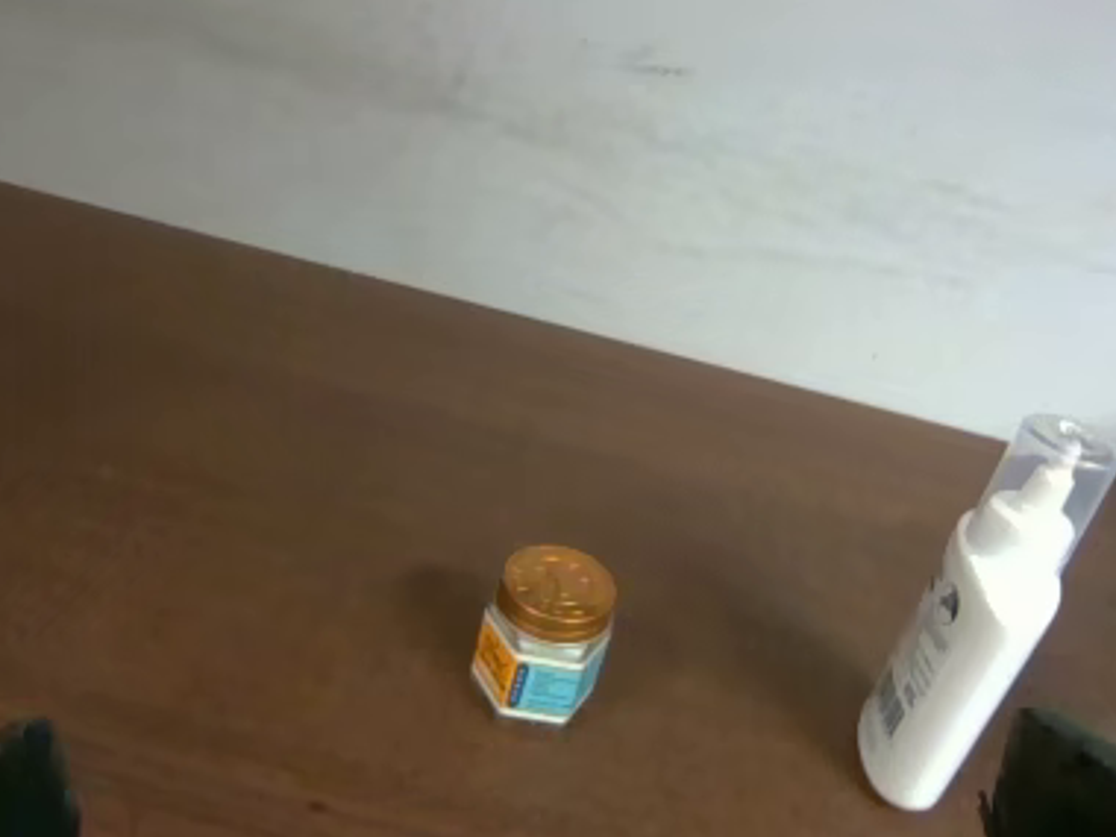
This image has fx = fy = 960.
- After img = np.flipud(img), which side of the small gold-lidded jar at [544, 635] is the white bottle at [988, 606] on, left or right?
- right
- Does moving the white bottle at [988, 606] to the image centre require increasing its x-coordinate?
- no
